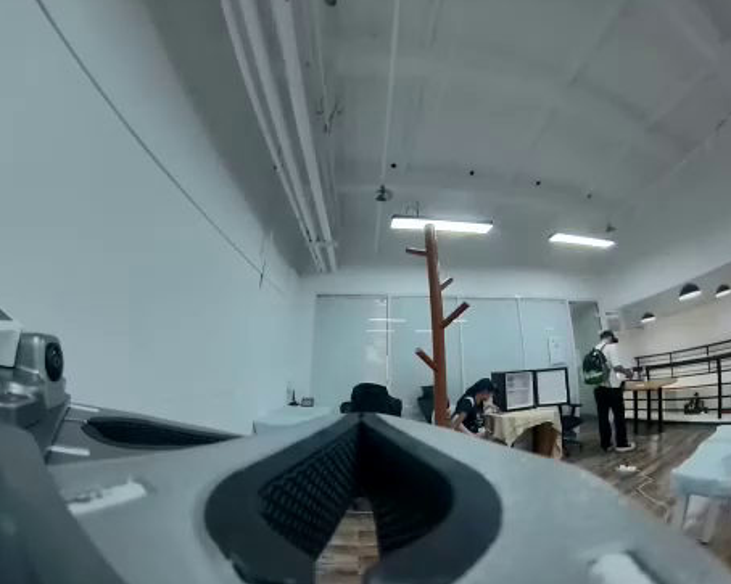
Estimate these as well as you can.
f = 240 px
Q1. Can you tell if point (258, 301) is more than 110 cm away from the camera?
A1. yes

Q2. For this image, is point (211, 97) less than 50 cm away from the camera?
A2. no

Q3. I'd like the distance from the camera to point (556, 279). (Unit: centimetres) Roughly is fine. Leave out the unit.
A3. 381

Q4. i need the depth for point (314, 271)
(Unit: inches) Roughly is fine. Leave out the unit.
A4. 142

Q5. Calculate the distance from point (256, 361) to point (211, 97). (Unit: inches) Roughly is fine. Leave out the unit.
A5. 84

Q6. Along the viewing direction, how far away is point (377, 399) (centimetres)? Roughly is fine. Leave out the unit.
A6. 203

